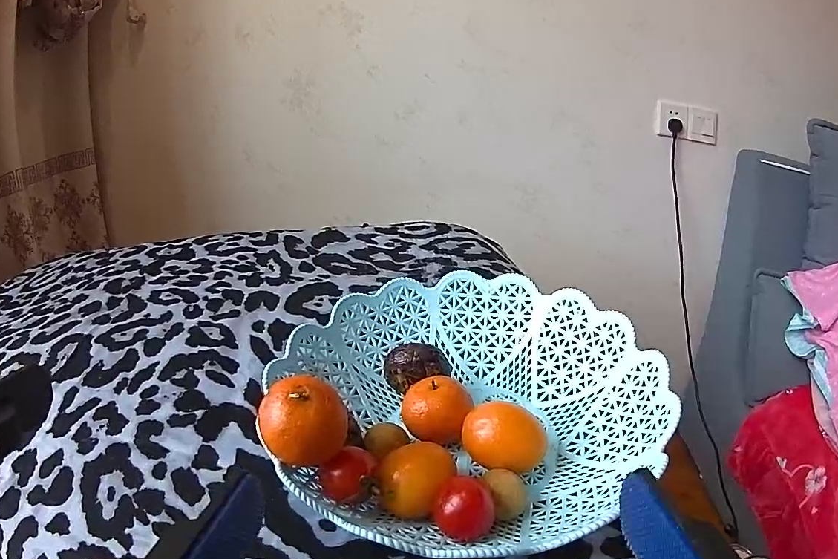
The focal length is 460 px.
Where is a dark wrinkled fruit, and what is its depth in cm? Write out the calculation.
Location: (411, 362)
Edges: (384, 376), (441, 353)
Apparent size = sqrt((441 - 384)^2 + (376 - 353)^2) = 61 px
True size: about 3.7 cm
Depth = focal length * true size / apparent size = 460 * 3.7 / 61 = 27.9 cm
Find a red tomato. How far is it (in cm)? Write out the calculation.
Location: (465, 510)
Edges: (437, 497), (493, 520)
Apparent size = sqrt((493 - 437)^2 + (520 - 497)^2) = 61 px
True size: about 2.6 cm
Depth = focal length * true size / apparent size = 460 * 2.6 / 61 = 19.6 cm
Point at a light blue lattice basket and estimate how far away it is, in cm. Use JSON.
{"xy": [555, 355], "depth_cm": 29.9}
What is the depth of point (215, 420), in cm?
27.2
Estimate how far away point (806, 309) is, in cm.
76.8
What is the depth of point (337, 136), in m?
0.964
